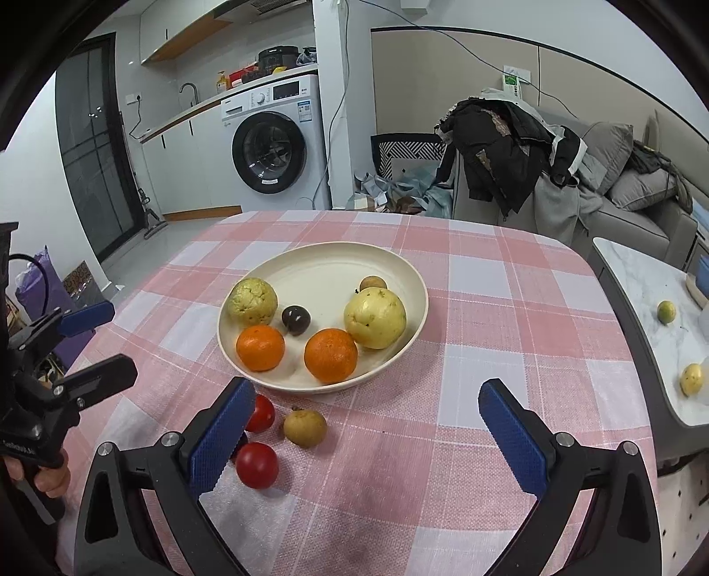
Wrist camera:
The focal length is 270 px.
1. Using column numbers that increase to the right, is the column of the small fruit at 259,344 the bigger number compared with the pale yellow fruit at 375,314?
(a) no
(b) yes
a
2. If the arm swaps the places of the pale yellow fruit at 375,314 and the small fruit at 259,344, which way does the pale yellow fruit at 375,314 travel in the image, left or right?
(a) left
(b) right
a
